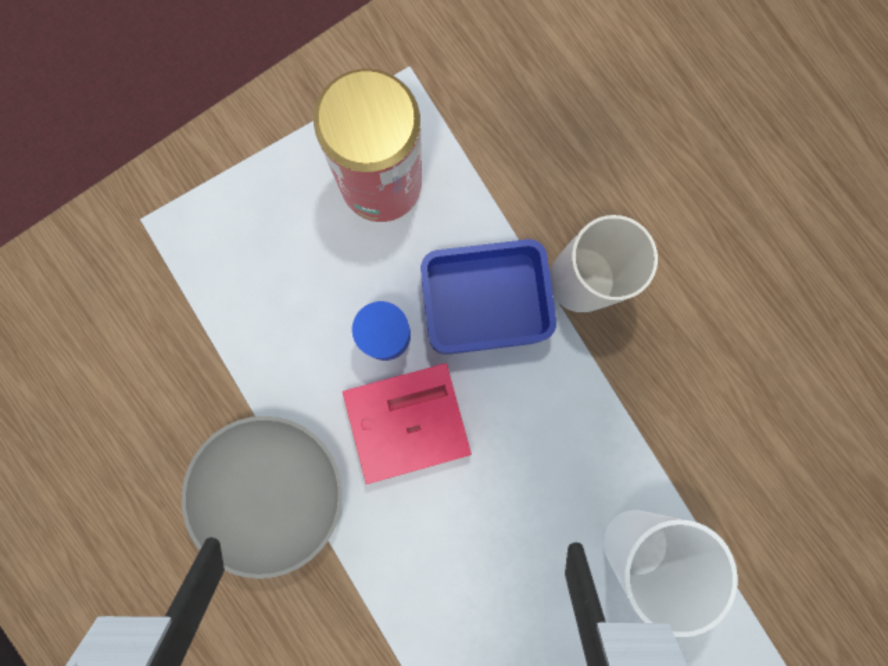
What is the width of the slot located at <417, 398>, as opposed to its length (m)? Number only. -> 0.01
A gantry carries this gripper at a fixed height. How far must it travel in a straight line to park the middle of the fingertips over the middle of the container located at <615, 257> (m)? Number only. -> 0.18
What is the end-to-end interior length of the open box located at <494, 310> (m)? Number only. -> 0.09
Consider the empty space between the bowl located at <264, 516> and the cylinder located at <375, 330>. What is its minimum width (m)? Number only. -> 0.07
